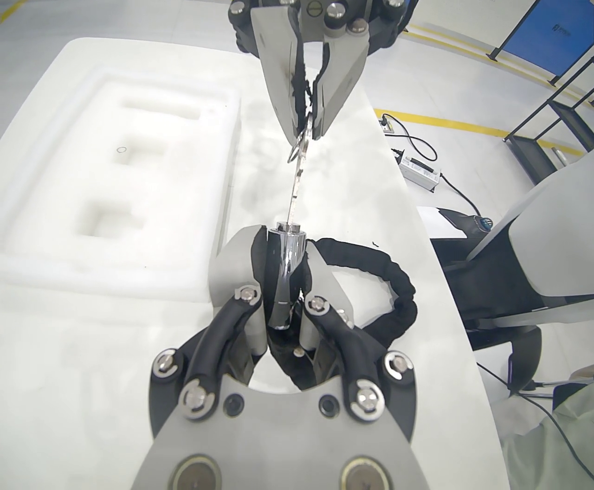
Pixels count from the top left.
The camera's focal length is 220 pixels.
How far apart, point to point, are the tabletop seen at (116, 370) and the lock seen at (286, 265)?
19.2cm
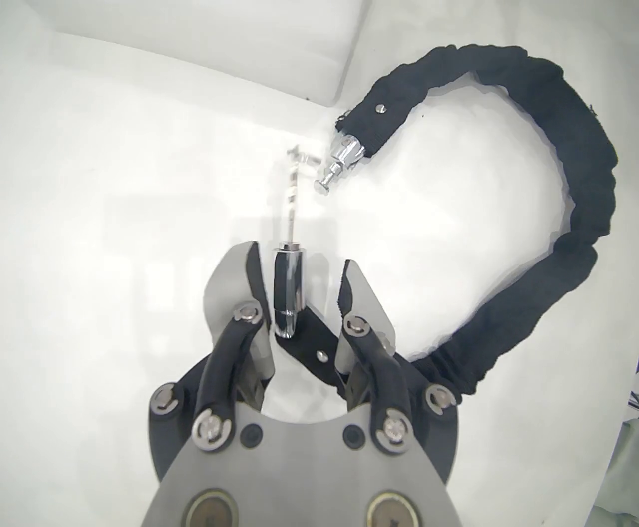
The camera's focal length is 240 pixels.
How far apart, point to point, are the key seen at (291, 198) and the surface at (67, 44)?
18.4cm
